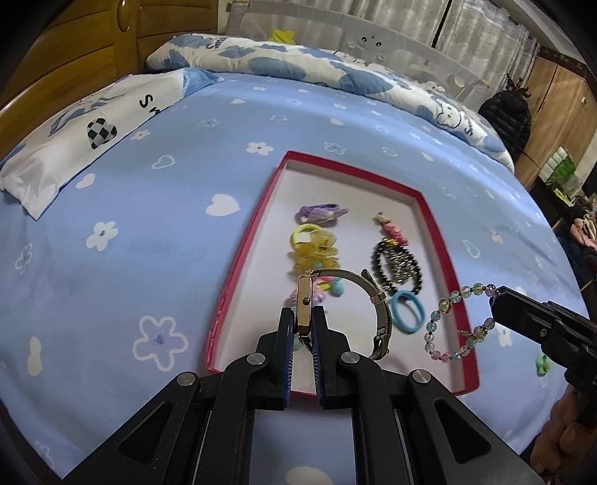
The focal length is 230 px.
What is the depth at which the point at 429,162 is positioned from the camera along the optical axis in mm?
465

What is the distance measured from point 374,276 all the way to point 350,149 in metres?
0.279

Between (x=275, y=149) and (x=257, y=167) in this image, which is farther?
(x=275, y=149)

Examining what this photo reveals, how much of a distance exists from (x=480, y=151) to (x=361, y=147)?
99.1 centimetres

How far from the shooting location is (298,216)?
0.249 m

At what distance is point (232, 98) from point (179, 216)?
1.433 feet

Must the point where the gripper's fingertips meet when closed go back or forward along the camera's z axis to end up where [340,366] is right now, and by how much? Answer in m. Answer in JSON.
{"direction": "back", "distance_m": 0.056}

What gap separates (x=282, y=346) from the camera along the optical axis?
8.8 cm

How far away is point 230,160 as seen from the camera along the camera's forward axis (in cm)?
29.6

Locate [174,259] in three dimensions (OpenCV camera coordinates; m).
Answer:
(-0.113, 0.003, 0.181)

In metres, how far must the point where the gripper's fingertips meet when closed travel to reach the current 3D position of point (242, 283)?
0.070

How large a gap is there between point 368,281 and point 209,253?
0.451 ft

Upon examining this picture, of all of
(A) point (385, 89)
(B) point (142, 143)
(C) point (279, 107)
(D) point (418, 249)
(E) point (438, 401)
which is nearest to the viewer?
(E) point (438, 401)

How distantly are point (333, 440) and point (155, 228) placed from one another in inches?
9.48

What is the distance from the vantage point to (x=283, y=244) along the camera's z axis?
0.219 m

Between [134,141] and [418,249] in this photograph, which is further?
[134,141]

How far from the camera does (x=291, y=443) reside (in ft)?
0.366

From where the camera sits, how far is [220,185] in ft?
0.846

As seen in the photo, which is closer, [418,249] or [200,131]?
[418,249]

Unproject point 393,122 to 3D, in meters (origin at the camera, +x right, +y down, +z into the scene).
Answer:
(0.289, -0.420, 0.600)

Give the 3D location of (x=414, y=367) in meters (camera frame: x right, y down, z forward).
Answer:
(0.096, 0.096, 0.162)

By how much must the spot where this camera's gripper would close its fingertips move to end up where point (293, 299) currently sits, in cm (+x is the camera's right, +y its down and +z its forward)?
(-0.7, 0.1, 5.4)

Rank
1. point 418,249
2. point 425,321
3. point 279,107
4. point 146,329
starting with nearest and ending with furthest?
point 146,329, point 425,321, point 418,249, point 279,107

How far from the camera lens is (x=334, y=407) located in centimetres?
6.5

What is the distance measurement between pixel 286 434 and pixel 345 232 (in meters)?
0.203

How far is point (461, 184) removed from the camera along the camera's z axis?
1.466ft

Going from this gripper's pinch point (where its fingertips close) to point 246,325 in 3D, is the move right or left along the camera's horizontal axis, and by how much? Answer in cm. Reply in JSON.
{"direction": "left", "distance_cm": 4.1}
